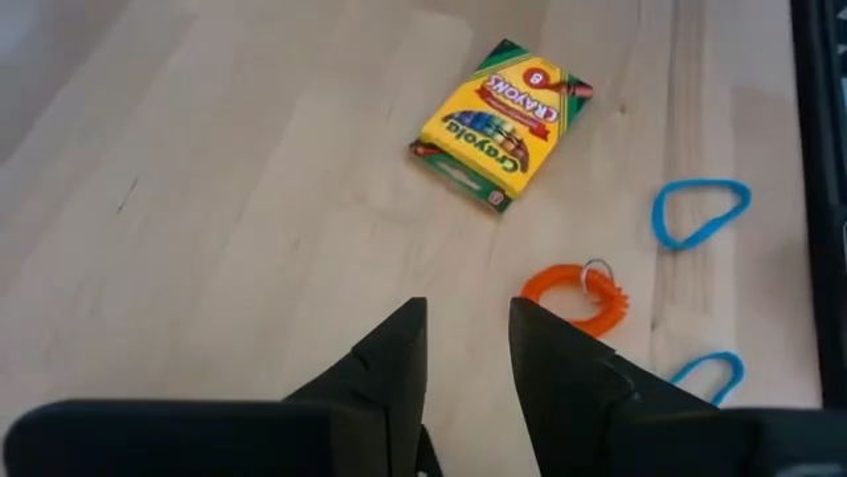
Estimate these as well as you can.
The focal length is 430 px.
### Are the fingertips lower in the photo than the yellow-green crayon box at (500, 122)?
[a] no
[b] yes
[b] yes

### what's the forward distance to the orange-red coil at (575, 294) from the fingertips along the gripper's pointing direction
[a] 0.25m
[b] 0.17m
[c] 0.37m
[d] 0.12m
[d] 0.12m

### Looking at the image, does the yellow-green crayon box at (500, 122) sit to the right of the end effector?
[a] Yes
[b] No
[a] Yes

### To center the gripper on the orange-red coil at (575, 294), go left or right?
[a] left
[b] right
[b] right

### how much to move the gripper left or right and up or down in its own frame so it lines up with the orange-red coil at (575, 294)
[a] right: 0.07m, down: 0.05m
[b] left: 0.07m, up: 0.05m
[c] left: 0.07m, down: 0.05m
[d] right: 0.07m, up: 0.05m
[a] right: 0.07m, down: 0.05m

